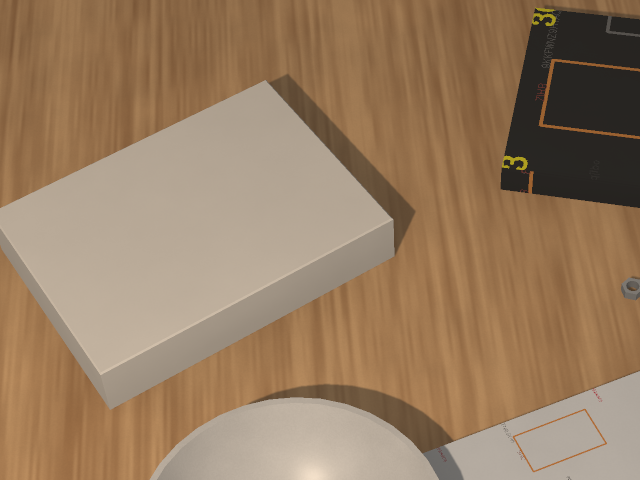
the spot at pixel <385, 56> or the box seen at <192, 240> in front	The box seen at <192, 240>.
the nut seen at <629, 293> distance to camera	780 millimetres.
depth reading for the spot at pixel <355, 60>	905 millimetres.
